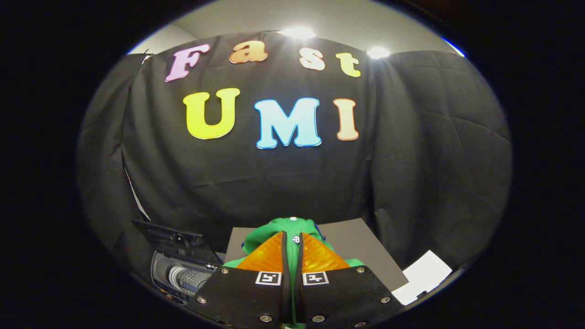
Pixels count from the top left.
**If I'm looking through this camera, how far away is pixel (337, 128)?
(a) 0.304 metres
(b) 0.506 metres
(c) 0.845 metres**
(c)

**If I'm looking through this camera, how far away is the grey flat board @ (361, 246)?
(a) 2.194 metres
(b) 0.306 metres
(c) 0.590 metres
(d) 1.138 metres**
(b)

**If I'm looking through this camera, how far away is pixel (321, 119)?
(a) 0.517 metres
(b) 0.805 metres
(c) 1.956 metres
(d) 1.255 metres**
(b)

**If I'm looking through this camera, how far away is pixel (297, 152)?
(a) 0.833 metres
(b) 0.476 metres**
(a)

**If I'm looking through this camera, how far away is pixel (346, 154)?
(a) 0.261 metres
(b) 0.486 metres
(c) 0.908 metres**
(c)

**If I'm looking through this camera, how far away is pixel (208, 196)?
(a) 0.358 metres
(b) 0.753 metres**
(b)

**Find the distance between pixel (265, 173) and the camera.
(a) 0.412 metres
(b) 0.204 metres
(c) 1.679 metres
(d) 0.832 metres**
(d)

